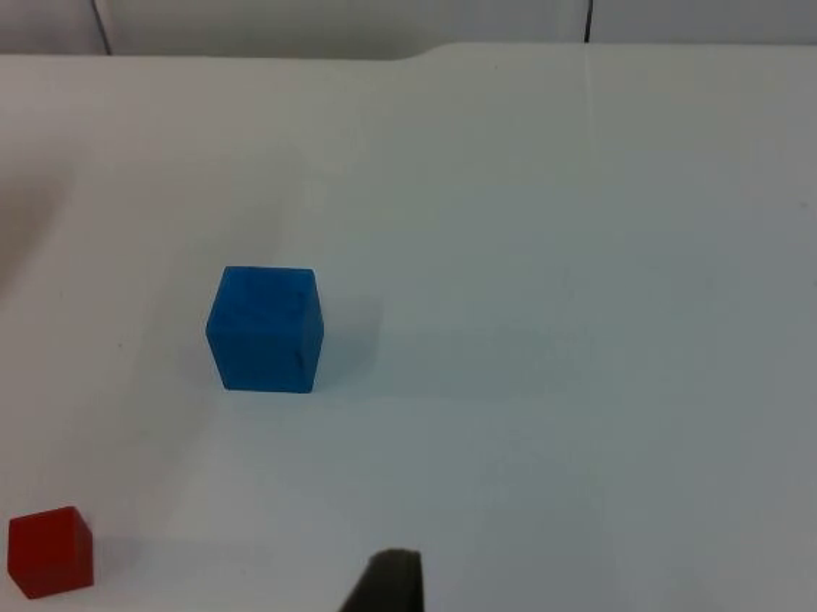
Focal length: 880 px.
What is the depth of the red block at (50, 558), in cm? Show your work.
Physical span ≈ 3.9 cm
Edges: (40, 512), (58, 593)
Span in the image = √((58 − 40)² + (593 − 512)²) = 83 px
Distance = focal length × physical span / span in the image = 880 × 3.9 / 83 = 41.3 cm
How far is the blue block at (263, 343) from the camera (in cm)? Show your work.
Physical span ≈ 6.8 cm
Edges: (262, 389), (267, 268)
Span in the image = √((267 − 262)² + (389 − 268)²) = 121 px
Distance = focal length × physical span / span in the image = 880 × 6.8 / 121 = 49.5 cm
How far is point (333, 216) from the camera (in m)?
0.595
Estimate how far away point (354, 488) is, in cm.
45.5
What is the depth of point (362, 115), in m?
0.670
